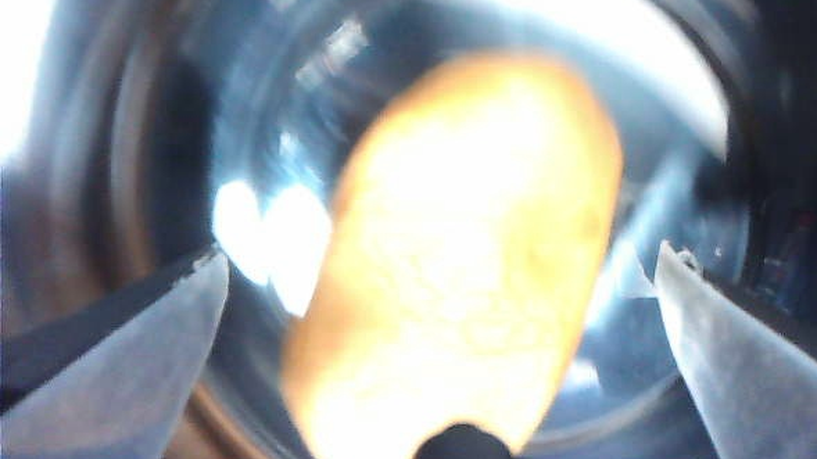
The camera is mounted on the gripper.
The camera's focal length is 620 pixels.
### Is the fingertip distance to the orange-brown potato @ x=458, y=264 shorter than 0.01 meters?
no

